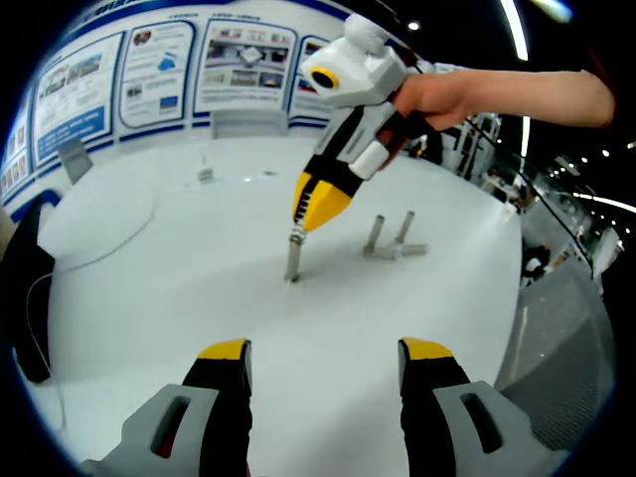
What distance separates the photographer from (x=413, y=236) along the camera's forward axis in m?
0.375

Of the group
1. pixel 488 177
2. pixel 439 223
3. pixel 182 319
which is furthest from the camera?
pixel 488 177

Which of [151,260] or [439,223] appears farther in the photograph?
[439,223]

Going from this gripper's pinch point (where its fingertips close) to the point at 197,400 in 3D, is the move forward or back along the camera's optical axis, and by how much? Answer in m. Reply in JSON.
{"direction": "back", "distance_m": 0.073}

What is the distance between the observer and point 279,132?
103.3 centimetres

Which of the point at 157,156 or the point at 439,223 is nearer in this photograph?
the point at 439,223

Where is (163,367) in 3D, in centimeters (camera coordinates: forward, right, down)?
(11.8, -13.4, 10.5)

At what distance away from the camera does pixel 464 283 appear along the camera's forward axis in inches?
11.14

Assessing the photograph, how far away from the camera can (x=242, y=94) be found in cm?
159.1

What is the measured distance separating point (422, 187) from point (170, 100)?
6.872 feet

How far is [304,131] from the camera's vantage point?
7.443ft

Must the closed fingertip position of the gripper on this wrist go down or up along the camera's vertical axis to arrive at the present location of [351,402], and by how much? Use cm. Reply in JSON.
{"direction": "down", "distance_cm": 7.0}

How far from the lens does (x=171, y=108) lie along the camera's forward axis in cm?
125.0

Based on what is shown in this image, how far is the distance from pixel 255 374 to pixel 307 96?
8.387 ft

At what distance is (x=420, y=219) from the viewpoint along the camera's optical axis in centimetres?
45.0

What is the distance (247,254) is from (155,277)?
0.405 ft

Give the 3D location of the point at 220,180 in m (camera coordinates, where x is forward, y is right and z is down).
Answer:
(0.427, -0.231, -0.144)

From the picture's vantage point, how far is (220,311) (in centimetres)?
18.2

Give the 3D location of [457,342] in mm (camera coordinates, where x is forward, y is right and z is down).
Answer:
(191, 161, 117)

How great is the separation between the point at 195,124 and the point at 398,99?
2.116 metres

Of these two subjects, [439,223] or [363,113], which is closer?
[363,113]

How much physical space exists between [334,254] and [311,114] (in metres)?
2.427

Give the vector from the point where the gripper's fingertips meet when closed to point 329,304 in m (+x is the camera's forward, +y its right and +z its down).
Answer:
(0.101, 0.005, 0.006)

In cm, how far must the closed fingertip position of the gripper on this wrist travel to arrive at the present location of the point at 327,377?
6.4

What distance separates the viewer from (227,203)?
1.141 ft

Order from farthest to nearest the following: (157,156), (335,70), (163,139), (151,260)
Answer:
1. (163,139)
2. (157,156)
3. (151,260)
4. (335,70)

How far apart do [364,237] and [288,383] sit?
0.824 feet
